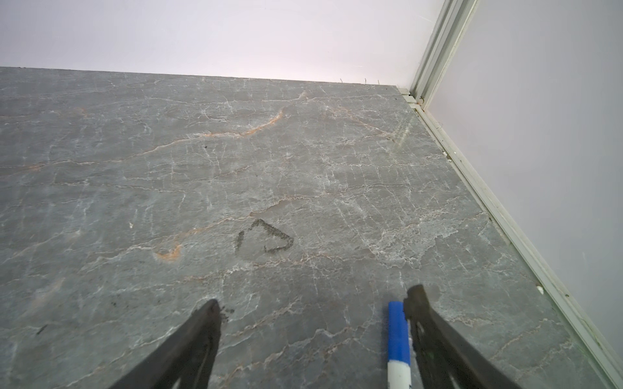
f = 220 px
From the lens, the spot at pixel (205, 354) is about 83 millimeters away.
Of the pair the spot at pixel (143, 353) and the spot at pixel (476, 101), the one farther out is the spot at pixel (476, 101).
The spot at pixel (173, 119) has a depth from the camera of 285 millimeters.
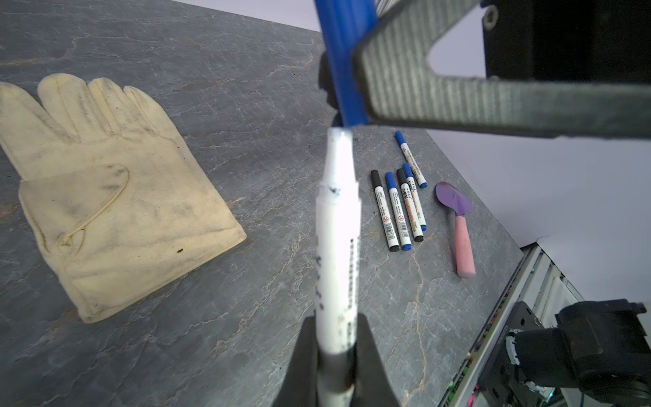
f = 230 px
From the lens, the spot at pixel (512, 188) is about 527 millimeters away.
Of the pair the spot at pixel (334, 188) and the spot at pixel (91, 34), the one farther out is the spot at pixel (91, 34).
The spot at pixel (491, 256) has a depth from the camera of 439 millimeters.
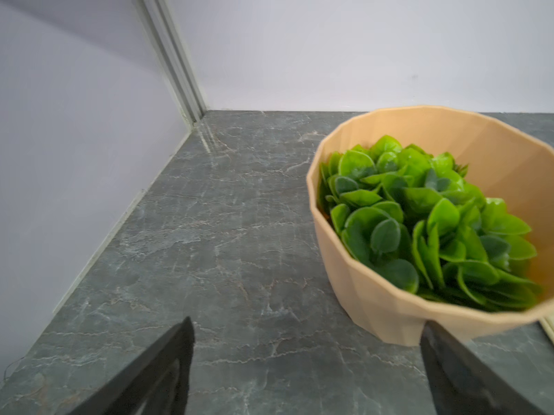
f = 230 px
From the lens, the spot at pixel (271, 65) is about 392 millimeters away.
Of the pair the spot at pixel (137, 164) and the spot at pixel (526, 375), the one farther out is the spot at pixel (137, 164).
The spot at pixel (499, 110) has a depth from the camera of 325 millimeters.
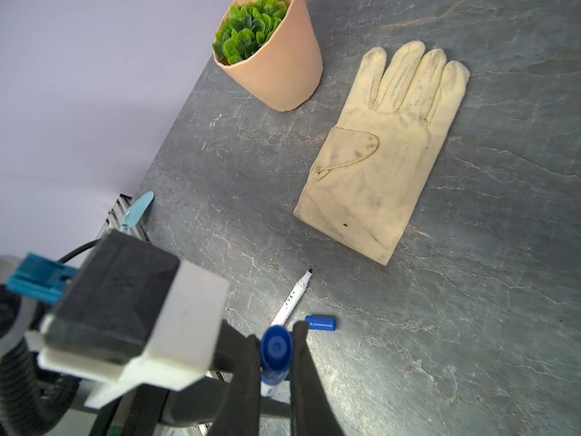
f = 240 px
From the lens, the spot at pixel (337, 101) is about 357 millimeters away.
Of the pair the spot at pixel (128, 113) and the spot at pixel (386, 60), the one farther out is the spot at pixel (128, 113).
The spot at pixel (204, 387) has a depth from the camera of 131 millimeters.
